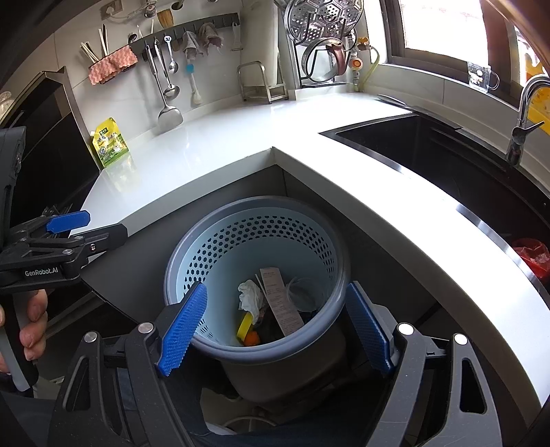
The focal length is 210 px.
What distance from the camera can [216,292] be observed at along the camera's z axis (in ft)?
1.343

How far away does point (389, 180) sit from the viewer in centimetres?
23.8

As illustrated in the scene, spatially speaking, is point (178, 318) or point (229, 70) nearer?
point (178, 318)

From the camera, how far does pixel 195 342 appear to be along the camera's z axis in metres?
0.209

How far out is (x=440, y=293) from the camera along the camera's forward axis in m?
0.152

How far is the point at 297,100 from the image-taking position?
2.050ft

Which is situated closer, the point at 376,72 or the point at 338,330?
the point at 338,330

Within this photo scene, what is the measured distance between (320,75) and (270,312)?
0.764m

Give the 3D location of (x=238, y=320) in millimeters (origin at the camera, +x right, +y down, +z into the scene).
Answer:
(-88, 202, 460)

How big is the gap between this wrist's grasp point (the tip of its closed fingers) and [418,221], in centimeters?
16.5

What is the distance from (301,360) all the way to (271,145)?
44.2 centimetres

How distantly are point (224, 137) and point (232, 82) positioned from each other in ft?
1.620

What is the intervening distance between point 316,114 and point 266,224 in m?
0.319

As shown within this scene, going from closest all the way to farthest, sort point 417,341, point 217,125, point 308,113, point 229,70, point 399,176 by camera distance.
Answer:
point 417,341 → point 399,176 → point 308,113 → point 217,125 → point 229,70

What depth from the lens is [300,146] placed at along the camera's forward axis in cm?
33.8

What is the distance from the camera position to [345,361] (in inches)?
15.88

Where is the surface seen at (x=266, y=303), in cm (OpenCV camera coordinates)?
(-2.1, 15.0, 44.1)

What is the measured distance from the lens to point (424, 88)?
0.446m

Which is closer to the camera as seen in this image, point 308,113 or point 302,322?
point 302,322

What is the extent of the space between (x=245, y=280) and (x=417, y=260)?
378 mm

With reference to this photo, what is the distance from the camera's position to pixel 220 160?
1.151 ft

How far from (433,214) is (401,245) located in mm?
60

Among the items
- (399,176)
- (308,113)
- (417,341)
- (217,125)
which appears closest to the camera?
(417,341)

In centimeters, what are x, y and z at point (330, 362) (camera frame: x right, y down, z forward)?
(11.7, 27.7, 38.7)

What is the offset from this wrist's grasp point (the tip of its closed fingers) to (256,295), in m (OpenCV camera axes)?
(-0.044, 0.093, 0.310)

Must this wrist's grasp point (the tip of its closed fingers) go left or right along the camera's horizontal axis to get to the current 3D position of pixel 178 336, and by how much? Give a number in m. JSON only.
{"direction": "left", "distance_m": 0.042}

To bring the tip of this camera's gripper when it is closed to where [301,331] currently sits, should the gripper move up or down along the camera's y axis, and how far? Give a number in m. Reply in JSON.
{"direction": "down", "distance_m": 0.064}
